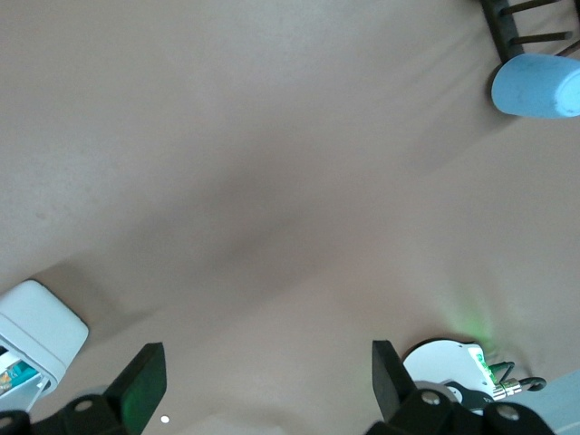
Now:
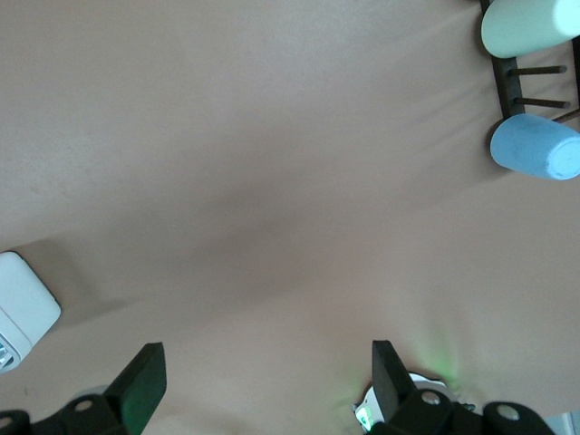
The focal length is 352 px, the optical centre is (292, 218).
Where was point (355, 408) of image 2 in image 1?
hidden
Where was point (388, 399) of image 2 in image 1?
on the gripper
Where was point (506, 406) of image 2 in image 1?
on the gripper
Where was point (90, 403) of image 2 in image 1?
on the gripper
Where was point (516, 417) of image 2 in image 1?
on the gripper
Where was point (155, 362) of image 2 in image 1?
on the gripper
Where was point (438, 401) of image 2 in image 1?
on the gripper
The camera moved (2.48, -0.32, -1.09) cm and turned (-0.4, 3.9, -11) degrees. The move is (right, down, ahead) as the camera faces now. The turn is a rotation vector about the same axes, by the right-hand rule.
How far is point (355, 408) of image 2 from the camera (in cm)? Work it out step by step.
Match in image 1: hidden, so can't triangulate
Depth by eye ≈ 74.5 cm
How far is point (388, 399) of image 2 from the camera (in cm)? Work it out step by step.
Match in image 1: it moves with the camera, so can't triangulate
Depth by eye ≈ 12.3 cm
